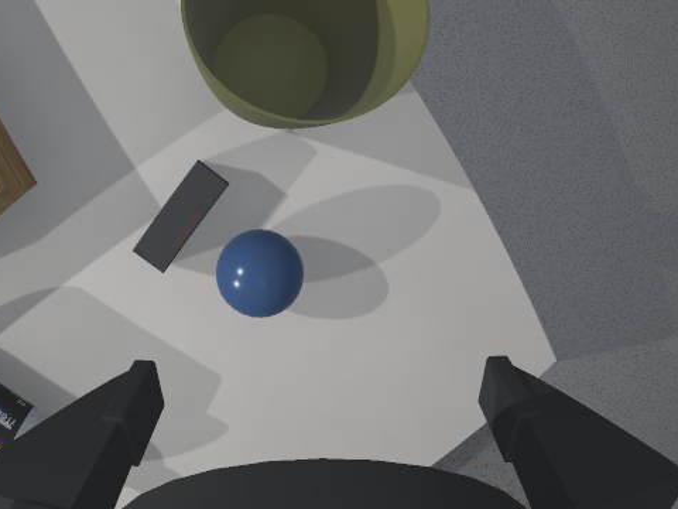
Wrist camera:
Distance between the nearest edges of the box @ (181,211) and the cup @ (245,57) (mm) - 30mm
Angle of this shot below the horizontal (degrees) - 71°
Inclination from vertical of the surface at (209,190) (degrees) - 90°
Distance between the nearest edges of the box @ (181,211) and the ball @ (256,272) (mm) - 18mm
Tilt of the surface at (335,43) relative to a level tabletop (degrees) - 83°
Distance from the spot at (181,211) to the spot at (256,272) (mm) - 52mm
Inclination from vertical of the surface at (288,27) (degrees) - 89°
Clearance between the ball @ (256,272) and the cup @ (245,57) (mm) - 54mm
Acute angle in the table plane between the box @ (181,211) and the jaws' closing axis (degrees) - 50°
